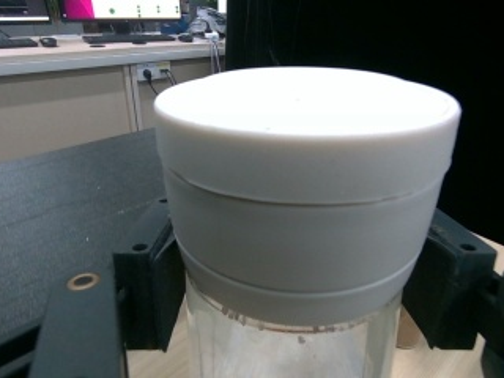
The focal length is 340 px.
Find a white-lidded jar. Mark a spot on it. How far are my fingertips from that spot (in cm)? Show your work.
Where the fingertips would meet: at (289, 208), depth: about 11.2 cm
White-lidded jar: at (303, 205), depth: about 5.2 cm
Ahead = object depth - fingertip depth = 5.2 - 11.2 = -6.0 cm
Right of the fingertips: about -0.4 cm
Down from the fingertips: about -0.4 cm
Distance = sqrt(ahead^2 + right^2 + down^2) = sqrt((-6.0)^2 + (-0.4)^2 + (-0.4)^2) = 6.0 cm
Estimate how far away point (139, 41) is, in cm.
171.2
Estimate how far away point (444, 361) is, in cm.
37.4
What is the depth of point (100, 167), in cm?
26.8
